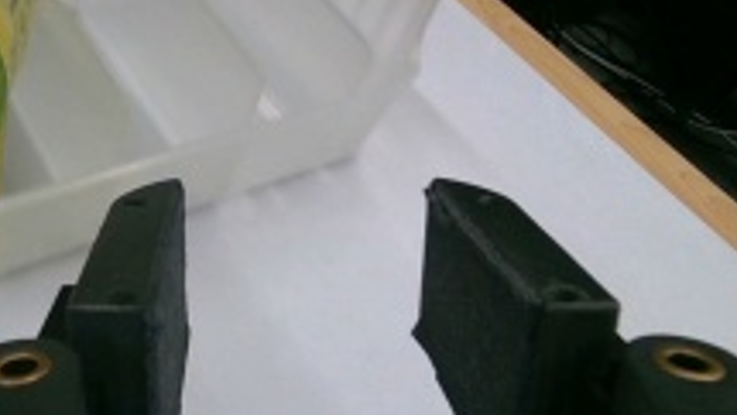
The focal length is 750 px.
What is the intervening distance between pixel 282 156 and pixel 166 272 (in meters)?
0.205

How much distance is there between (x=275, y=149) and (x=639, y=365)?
8.41 inches

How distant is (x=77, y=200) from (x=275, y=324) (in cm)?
8.4

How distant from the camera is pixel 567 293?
7.7 cm

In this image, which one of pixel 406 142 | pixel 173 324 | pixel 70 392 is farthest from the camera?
pixel 406 142

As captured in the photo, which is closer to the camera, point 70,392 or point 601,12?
point 70,392

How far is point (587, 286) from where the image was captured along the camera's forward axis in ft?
0.257

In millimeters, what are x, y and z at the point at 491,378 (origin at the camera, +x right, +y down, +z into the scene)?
(13, 19, 85)

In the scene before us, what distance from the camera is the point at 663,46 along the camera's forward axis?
1.862 metres

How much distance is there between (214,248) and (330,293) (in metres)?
0.046

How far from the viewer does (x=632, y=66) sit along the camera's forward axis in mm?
1935

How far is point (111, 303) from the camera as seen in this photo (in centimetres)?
6.8

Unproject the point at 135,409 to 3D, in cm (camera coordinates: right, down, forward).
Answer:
(-2.3, 2.0, 7.0)

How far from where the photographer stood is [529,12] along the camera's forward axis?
1.741 m

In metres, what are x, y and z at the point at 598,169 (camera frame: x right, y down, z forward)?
(0.111, -0.019, 0.395)

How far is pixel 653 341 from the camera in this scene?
0.075 meters

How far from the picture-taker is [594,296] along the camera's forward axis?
7.7 cm

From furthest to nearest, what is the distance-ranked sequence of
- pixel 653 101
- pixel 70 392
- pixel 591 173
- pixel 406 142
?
pixel 653 101 > pixel 591 173 > pixel 406 142 > pixel 70 392

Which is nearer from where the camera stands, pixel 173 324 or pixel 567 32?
pixel 173 324

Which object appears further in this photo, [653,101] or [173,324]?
[653,101]

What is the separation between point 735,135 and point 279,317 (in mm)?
1811

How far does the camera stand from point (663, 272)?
36.1 cm

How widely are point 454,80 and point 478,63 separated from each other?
27 millimetres
